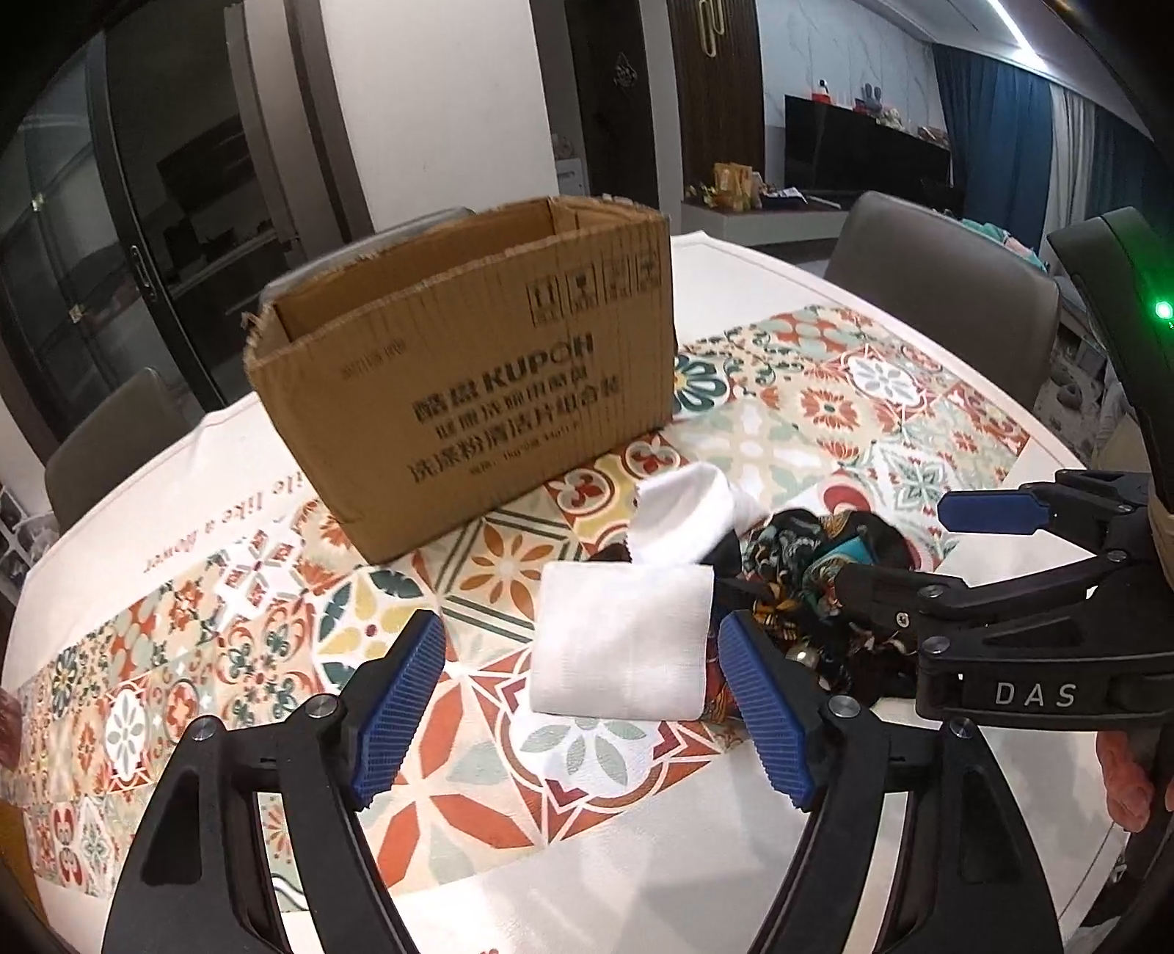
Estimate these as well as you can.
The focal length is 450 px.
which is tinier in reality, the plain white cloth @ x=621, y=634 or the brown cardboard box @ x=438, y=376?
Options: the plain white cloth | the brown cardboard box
the plain white cloth
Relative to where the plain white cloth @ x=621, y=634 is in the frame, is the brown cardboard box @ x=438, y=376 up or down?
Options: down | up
up
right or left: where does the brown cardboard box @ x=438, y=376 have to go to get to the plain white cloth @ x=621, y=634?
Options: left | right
right
